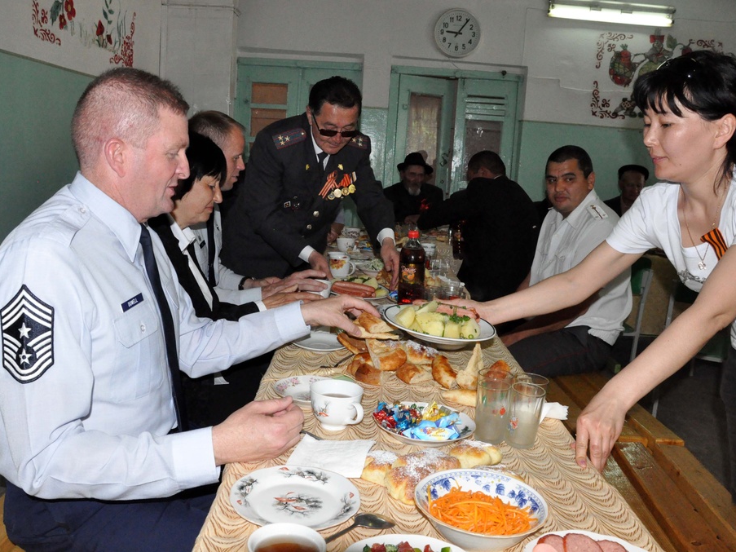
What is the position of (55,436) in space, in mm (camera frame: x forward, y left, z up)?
(1260, 608, -312)

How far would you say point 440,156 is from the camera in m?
8.67

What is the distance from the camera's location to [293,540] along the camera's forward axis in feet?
3.24

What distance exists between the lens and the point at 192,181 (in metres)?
2.53

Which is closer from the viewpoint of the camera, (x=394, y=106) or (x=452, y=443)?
(x=452, y=443)

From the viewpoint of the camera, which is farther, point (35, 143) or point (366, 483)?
point (35, 143)

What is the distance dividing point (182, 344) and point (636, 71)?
7.89 m

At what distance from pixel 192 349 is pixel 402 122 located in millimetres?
6862

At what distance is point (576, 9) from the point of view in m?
7.95

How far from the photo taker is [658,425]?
272cm

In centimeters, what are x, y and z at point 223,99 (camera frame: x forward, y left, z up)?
(790, 177, 216)

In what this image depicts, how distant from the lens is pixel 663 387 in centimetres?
500

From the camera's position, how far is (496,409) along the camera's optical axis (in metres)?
1.46

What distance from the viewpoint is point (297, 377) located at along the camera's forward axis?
178cm

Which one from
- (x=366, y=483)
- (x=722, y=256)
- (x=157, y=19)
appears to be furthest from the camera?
(x=157, y=19)

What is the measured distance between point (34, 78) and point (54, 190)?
3.00 feet

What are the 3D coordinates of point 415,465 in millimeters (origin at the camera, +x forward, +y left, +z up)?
(1257, -93, -371)

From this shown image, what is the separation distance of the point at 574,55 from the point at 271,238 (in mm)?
6052

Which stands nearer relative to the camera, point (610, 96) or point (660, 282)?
point (660, 282)

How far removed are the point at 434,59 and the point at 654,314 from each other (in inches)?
187

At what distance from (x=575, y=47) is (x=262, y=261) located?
5.96 metres

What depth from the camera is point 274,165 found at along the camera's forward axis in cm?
397

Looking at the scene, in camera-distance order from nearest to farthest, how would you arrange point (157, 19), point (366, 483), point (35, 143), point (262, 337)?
point (366, 483) < point (262, 337) < point (35, 143) < point (157, 19)
